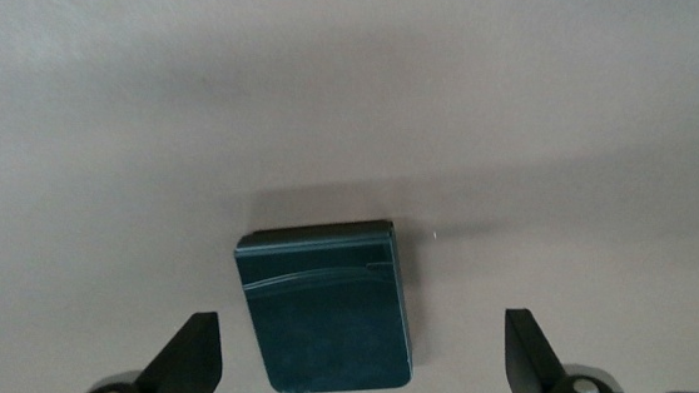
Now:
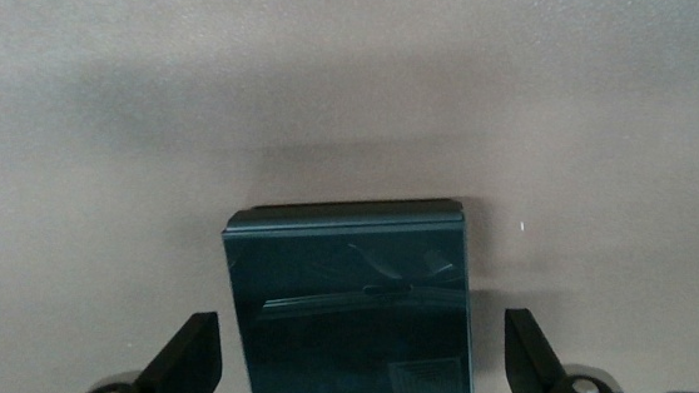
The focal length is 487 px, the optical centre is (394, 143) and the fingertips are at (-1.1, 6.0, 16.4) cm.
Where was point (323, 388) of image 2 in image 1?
[310, 350]
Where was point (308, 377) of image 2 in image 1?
[299, 343]
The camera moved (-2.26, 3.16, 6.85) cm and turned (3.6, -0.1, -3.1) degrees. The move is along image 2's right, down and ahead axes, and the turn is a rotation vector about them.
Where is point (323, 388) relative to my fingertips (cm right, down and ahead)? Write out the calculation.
Match in image 1: (310, 350)
Lens distortion: small
Corrected for the turn = (310, 350) rotated by (-3.6, 0.1, 3.1) degrees = (296, 382)
Shift in x = 296 - 323 = -27 px
Pixels from centre = 296 - 394 = -98 px
Depth = (focal length * move right - pixels from centre * move ahead) / shift = (487 * (-2.26) - (-98) * 6.85) / (-27) = (-1100.62 - (-671.3)) / (-27) = -429.32 / (-27) = 15.9 cm
Right of the camera = (x - centre x) * depth / focal length = (323 - 394) * 15.9 / 487 = -2.3 cm
Down from the camera = (y - centre y) * depth / focal length = (388 - 143) * 15.9 / 487 = 8.0 cm
Offset = (right, down, depth) - fingertips = (-2.3, 8.0, 15.9) - (-1.1, 6.0, 16.4) = (-1.2, 2.0, -0.5) cm
Between the fingers? no
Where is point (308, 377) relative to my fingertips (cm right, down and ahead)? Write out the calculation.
Match in image 1: (299, 343)
Lens distortion: small
Corrected for the turn = (299, 343) rotated by (-3.6, 0.1, 3.1) degrees = (285, 374)
Shift in x = 285 - 308 = -23 px
Pixels from centre = 285 - 394 = -109 px
Depth = (focal length * move right - pixels from centre * move ahead) / shift = (487 * (-2.26) - (-109) * 6.85) / (-23) = (-1100.62 - (-746.65)) / (-23) = -353.97 / (-23) = 15.4 cm
Right of the camera = (x - centre x) * depth / focal length = (308 - 394) * 15.4 / 487 = -2.7 cm
Down from the camera = (y - centre y) * depth / focal length = (377 - 143) * 15.4 / 487 = 7.4 cm
Offset = (right, down, depth) - fingertips = (-2.7, 7.4, 15.4) - (-1.1, 6.0, 16.4) = (-1.6, 1.4, -1.0) cm
Between the fingers? maybe
